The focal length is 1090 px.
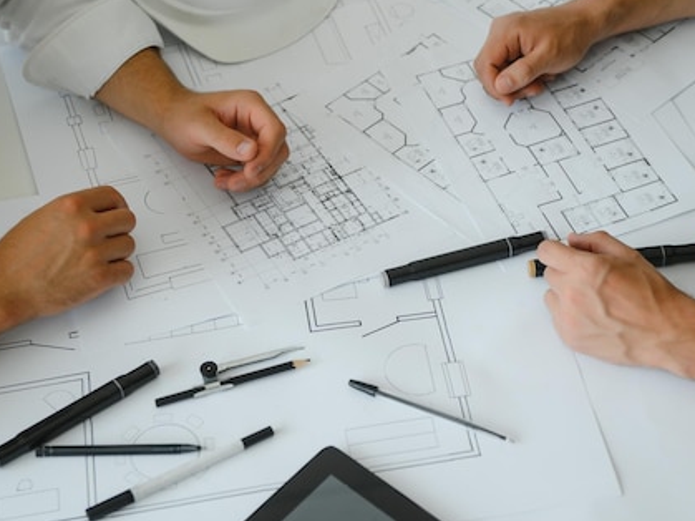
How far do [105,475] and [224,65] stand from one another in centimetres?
62

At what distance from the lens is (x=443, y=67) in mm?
1420

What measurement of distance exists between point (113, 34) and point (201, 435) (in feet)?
1.97

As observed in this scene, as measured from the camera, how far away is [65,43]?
139 centimetres

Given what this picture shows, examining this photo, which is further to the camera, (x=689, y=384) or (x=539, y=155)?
(x=539, y=155)

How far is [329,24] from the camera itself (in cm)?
148

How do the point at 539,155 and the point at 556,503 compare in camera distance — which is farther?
the point at 539,155

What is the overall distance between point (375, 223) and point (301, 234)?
0.09 meters

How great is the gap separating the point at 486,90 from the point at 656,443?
0.53 metres

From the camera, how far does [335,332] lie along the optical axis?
1145 millimetres

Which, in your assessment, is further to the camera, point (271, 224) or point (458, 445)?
point (271, 224)

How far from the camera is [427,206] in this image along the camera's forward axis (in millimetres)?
1265

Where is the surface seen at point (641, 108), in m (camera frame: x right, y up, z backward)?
(0.36, 0.19, -1.36)

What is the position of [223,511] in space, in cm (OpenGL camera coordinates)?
(-11, -23, -100)

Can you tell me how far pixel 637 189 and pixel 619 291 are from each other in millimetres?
189

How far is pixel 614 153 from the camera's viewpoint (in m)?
1.31

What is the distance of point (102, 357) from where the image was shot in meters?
1.13

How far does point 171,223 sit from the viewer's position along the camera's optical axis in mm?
1262

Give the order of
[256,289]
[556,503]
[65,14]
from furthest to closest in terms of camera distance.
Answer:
1. [65,14]
2. [256,289]
3. [556,503]

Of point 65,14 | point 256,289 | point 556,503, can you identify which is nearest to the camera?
point 556,503

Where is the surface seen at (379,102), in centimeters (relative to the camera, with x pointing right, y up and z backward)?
(4, 20, -138)

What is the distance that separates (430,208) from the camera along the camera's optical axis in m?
1.26

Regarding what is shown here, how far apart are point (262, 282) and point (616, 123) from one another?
1.61ft
